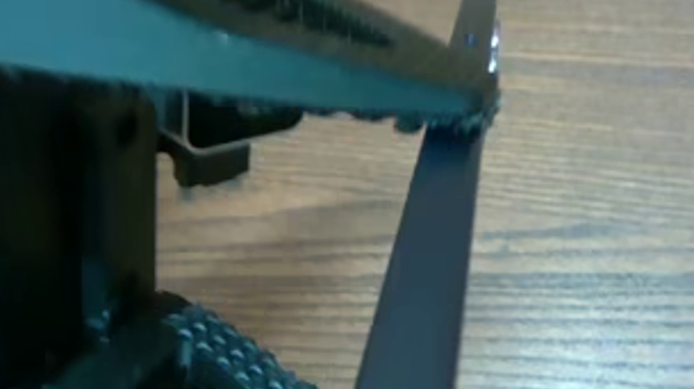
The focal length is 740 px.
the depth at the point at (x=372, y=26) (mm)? 106 millimeters
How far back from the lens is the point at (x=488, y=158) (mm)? 371 millimeters
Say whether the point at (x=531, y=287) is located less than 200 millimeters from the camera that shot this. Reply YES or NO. NO
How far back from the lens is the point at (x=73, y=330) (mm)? 164 millimeters
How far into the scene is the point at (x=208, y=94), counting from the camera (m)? 0.093 meters
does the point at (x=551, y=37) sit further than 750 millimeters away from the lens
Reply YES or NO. NO
